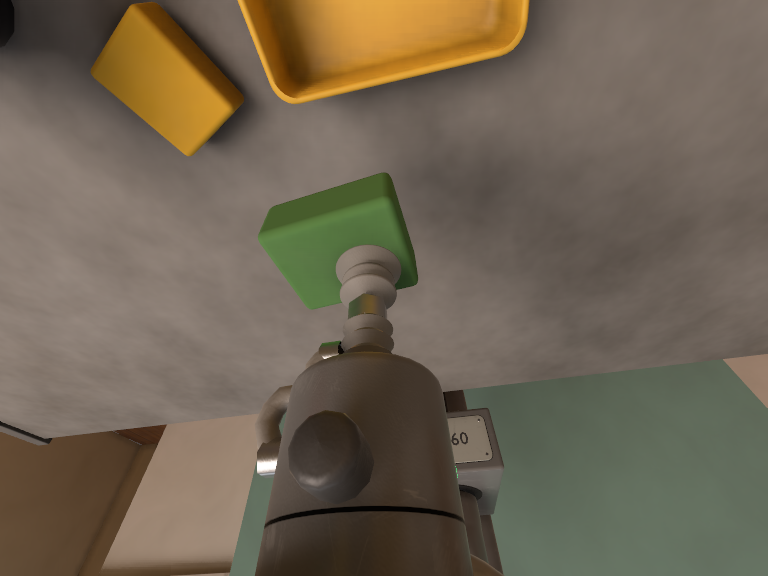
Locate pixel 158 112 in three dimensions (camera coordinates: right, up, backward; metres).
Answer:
(-0.112, 0.087, -0.157)

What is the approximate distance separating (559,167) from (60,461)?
301.1cm

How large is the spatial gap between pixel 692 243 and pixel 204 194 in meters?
0.37

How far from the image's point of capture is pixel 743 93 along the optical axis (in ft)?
0.58

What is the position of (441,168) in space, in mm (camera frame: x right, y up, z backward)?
(37, 77, -204)

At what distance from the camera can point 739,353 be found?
0.37 meters

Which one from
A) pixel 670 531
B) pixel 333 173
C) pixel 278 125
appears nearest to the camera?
pixel 278 125

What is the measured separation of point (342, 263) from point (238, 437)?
1753 millimetres

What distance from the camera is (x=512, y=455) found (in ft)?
3.86

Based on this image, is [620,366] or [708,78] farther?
[620,366]

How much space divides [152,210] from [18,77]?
0.274ft

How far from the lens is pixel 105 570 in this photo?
1.26 m

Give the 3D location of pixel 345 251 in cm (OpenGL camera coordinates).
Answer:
(-1.4, 1.3, -11.4)

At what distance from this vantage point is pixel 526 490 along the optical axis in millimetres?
1094

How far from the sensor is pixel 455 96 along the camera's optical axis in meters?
0.17

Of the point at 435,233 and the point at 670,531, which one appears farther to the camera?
the point at 670,531

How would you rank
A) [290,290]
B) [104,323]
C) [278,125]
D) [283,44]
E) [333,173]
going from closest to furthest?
[283,44], [278,125], [333,173], [290,290], [104,323]

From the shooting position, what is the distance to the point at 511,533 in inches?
40.28

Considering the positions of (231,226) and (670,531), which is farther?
(670,531)

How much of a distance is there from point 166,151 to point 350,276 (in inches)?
6.49

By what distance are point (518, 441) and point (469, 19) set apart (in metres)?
1.36

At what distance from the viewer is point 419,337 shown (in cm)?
33.1

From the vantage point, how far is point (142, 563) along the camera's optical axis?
4.110 ft
